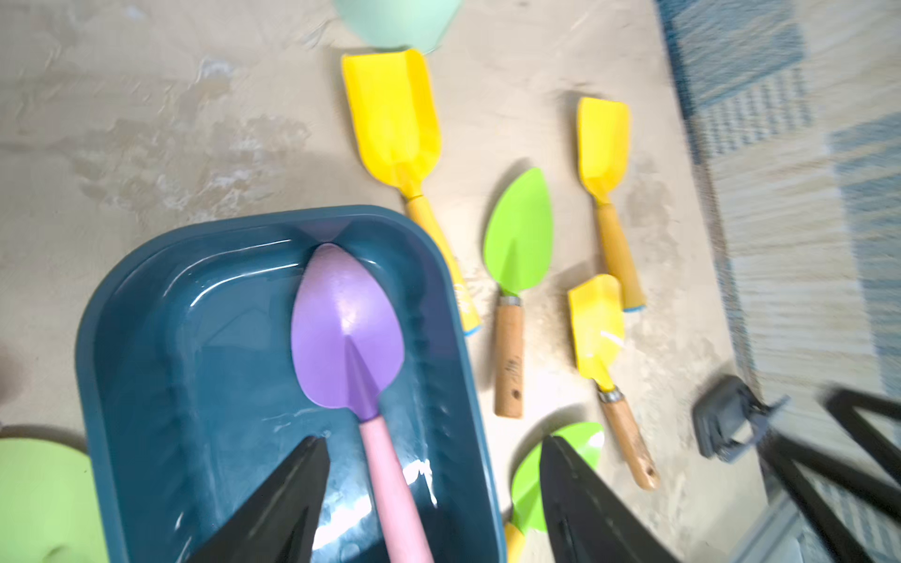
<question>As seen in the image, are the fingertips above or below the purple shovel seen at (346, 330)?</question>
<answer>below</answer>
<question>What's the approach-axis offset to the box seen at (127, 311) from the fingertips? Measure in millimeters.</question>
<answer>51 millimeters</answer>
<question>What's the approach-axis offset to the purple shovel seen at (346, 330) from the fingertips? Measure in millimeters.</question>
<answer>106 millimeters</answer>
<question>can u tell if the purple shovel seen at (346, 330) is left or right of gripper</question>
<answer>left</answer>
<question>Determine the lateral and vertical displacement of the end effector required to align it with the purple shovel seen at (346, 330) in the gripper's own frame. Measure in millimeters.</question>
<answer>left: 58 millimeters, then down: 36 millimeters</answer>
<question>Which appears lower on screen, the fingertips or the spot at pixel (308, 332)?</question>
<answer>the fingertips</answer>
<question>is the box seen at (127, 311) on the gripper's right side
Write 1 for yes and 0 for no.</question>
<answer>0</answer>
